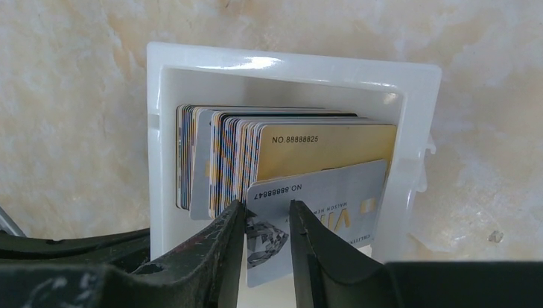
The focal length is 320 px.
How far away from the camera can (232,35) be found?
8.24 inches

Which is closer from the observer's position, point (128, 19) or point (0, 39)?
point (128, 19)

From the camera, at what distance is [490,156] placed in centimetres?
16.7

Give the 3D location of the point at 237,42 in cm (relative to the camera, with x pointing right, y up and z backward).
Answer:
(-2.2, 7.2, -20.9)

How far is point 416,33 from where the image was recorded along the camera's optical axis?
16.8 centimetres

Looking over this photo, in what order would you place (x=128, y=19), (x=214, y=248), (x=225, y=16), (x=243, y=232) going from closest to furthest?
(x=214, y=248)
(x=243, y=232)
(x=225, y=16)
(x=128, y=19)

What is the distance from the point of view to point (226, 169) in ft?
0.482

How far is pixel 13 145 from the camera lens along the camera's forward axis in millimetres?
326

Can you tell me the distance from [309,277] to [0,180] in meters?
0.407

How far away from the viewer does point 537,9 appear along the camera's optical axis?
147 mm

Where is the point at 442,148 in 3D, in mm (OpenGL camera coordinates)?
(94, 3, -175)

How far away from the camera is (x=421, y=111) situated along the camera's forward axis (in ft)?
0.352

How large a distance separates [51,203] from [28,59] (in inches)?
5.44

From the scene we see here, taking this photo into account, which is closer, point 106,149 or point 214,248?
point 214,248

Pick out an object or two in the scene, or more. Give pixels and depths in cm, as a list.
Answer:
- grey card [337, 195]: 15.9 cm
- credit cards [288, 147]: 14.1 cm

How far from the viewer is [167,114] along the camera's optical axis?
0.490 ft

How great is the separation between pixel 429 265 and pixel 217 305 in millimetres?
56

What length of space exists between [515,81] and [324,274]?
15.4cm
